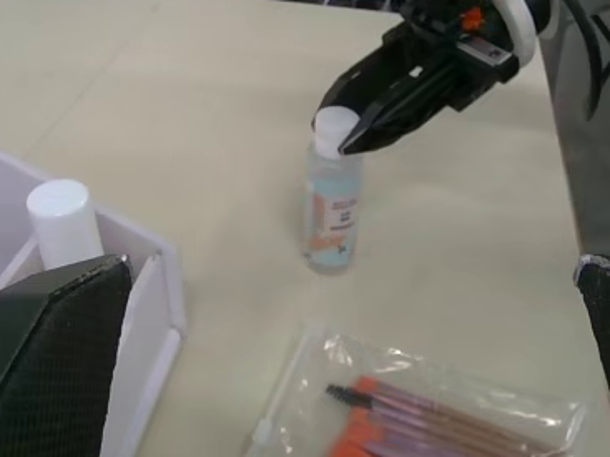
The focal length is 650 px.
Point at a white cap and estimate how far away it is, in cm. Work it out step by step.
Position in the image: (59, 203)
Opposite edges: (33, 230), (94, 213)
Apparent size = √((94 - 33)² + (230 - 213)²) = 63 px
Physical size ≈ 2.5 cm
Distance = focal length × physical size / apparent size = 650 × 2.5 / 63 = 25.8 cm
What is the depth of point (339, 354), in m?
0.36
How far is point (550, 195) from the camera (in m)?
0.47
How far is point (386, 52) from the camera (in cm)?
37.2
